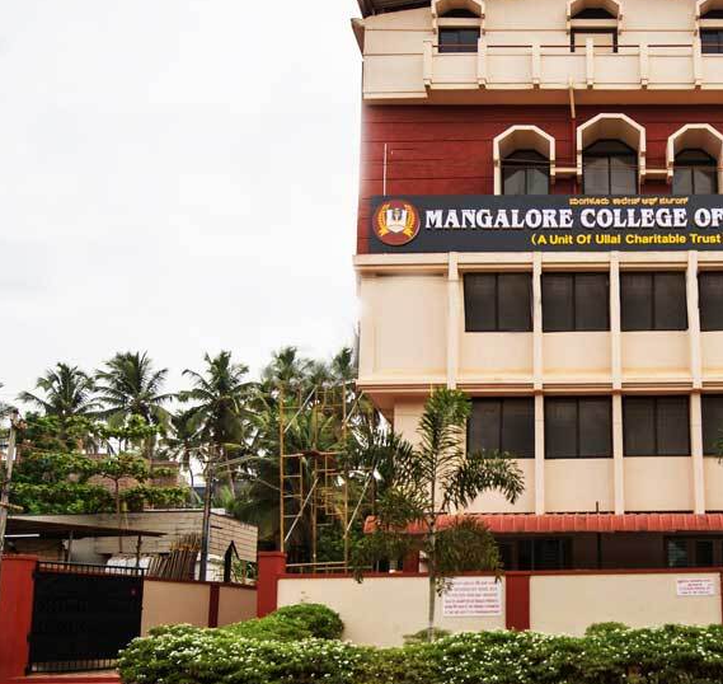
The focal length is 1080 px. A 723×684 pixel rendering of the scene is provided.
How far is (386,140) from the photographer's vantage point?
79.5 feet

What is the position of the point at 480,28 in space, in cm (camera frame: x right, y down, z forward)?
(276, -721, 2490)

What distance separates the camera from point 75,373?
172 ft

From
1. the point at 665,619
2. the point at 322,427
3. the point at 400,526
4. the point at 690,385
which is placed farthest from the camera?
the point at 322,427

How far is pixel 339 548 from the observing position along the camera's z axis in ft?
105

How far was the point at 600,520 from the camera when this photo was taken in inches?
736

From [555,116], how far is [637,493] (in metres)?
8.75

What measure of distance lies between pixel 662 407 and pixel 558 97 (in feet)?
24.2

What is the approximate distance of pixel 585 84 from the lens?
23.6m

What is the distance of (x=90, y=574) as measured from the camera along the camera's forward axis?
16880 millimetres

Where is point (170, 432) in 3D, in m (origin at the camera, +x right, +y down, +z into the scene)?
(-8.37, 4.01, 47.92)

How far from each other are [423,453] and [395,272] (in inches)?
350

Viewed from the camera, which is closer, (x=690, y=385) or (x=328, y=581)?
(x=328, y=581)

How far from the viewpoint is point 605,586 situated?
16392 millimetres

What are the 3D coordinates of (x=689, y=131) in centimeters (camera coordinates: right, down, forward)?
(723, -464, 2356)

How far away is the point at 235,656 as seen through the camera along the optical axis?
408 inches

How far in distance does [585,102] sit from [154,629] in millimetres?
16987

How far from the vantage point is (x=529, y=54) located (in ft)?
78.8

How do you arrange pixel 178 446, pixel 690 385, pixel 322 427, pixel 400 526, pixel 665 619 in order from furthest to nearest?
pixel 178 446 → pixel 322 427 → pixel 690 385 → pixel 665 619 → pixel 400 526

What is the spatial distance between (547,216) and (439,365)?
385 cm

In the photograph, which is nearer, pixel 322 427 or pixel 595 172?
pixel 595 172

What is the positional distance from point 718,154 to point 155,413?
3185 cm

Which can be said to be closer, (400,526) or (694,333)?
(400,526)
